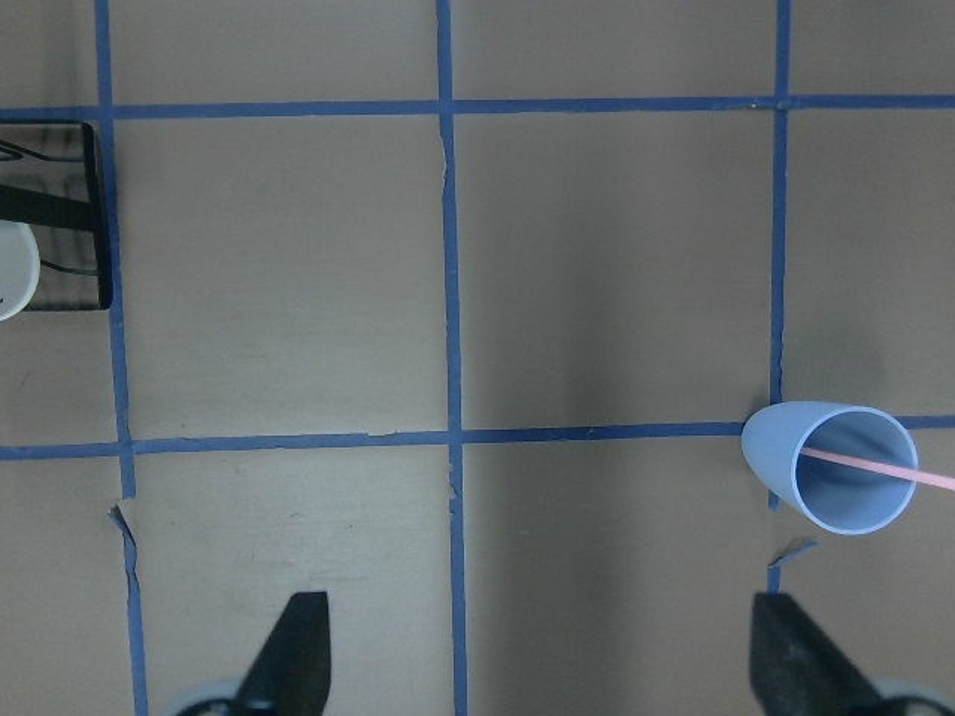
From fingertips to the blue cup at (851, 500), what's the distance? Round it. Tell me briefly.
The Euclidean distance from the gripper fingertips to the blue cup at (851, 500) is 15 in.
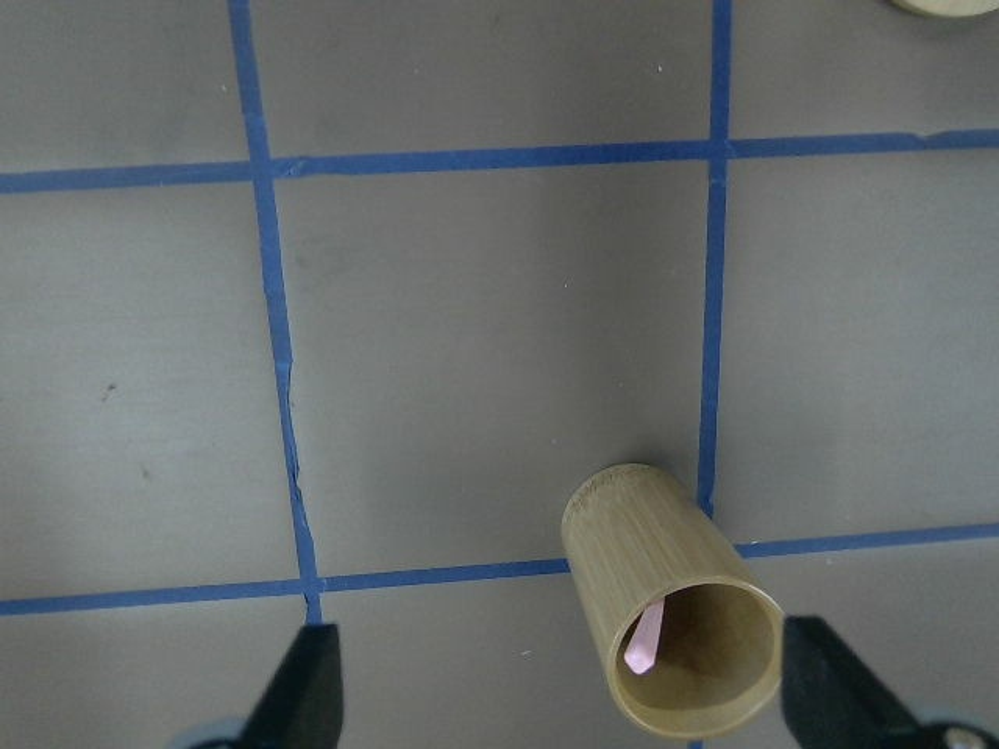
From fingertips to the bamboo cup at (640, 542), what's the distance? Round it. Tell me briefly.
The Euclidean distance from the gripper fingertips to the bamboo cup at (640, 542) is 8 in.
